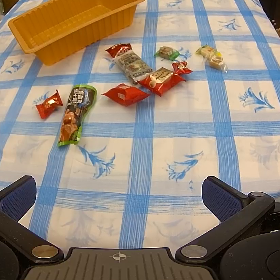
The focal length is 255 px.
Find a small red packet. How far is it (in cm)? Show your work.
Pixel: (48, 103)
Opposite edges: (38, 113), (60, 97)
Size in the image = sqrt((60 - 38)^2 + (113 - 97)^2) = 27 px
Real size: about 4.6 cm
Distance = focal length * real size / size in the image = 255 * 4.6 / 27 = 43.4 cm
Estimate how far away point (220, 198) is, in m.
0.106
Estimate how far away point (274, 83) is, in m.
0.375
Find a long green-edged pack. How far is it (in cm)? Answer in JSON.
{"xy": [75, 113], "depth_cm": 37.9}
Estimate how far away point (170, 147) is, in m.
0.340
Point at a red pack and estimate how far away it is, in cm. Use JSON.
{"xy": [126, 94], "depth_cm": 37.3}
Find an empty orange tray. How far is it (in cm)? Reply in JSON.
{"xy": [76, 15], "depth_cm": 62.7}
